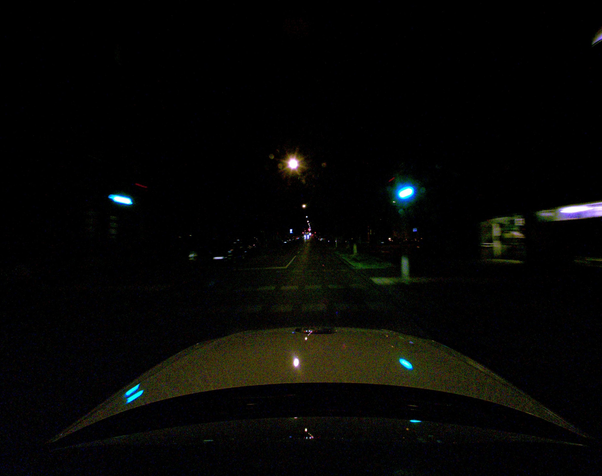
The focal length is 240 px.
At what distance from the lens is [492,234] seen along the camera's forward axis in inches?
523

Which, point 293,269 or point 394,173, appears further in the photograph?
point 293,269

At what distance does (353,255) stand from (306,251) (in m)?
8.97

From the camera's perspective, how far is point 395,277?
8212 mm

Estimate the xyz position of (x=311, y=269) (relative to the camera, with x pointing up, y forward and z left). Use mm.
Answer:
(-1424, 11244, -500)

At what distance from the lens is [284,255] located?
19979 mm

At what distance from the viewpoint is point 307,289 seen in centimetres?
714

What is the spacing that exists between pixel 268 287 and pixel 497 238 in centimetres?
1353

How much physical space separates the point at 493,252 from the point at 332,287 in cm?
1169

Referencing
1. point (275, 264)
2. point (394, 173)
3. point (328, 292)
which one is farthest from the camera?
point (275, 264)

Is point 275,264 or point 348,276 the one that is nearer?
point 348,276

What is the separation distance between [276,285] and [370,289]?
9.46ft

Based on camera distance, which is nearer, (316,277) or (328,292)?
(328,292)

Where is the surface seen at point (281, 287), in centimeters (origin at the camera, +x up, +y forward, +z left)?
(-147, 741, 57)

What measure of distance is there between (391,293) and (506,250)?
10934 mm

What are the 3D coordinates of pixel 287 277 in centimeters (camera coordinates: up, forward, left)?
(-147, 923, 50)

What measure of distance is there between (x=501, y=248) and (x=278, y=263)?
43.5 feet

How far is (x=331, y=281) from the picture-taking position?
8050 mm

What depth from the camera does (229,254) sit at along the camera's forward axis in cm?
1471

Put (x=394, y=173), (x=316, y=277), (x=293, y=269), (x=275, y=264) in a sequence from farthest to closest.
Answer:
(x=275, y=264), (x=293, y=269), (x=316, y=277), (x=394, y=173)

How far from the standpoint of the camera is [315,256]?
18487mm

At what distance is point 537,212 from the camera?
1014cm

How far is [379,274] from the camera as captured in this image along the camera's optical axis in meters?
9.02
